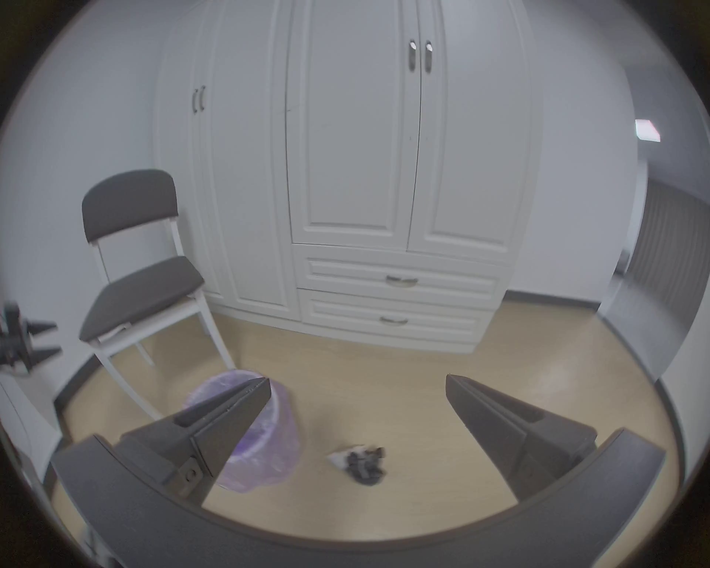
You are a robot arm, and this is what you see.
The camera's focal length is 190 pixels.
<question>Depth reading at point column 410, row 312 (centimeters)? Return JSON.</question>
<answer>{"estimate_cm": 71.8}</answer>
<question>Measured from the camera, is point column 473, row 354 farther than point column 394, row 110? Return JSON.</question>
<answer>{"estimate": true}</answer>
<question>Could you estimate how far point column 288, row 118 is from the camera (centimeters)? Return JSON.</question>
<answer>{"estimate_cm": 45.7}</answer>
